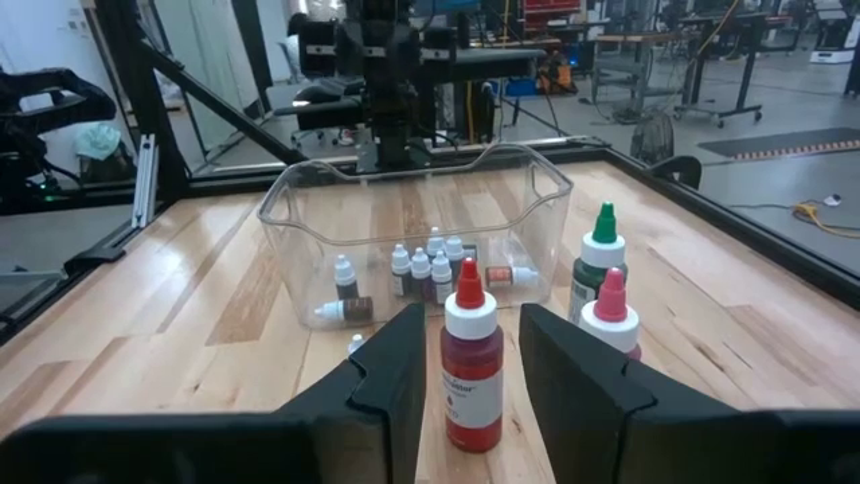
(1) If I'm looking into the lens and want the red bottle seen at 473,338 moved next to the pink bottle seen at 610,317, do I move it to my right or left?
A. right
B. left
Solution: B.
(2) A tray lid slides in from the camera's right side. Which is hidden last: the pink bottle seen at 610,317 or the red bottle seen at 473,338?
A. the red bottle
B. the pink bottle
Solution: A.
